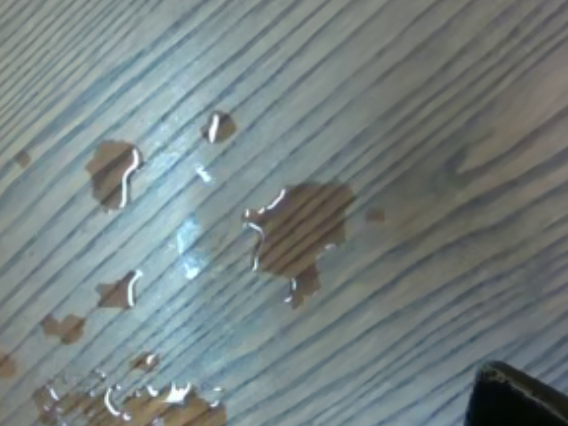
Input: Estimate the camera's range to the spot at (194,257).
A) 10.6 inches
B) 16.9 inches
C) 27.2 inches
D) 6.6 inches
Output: A) 10.6 inches
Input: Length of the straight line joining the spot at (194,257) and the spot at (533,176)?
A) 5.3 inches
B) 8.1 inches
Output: A) 5.3 inches
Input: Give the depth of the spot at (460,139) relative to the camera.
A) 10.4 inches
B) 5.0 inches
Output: A) 10.4 inches
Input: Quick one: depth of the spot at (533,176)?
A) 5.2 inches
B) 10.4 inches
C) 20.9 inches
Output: B) 10.4 inches
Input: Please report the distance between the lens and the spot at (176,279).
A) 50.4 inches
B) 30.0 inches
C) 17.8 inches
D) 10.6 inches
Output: D) 10.6 inches
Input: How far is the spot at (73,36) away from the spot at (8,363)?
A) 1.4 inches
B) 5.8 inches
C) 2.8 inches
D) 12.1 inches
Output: B) 5.8 inches
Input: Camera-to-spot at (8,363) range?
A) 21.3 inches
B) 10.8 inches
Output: B) 10.8 inches
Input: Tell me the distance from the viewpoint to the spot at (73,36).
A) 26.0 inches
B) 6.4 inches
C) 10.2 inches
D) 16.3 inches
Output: C) 10.2 inches
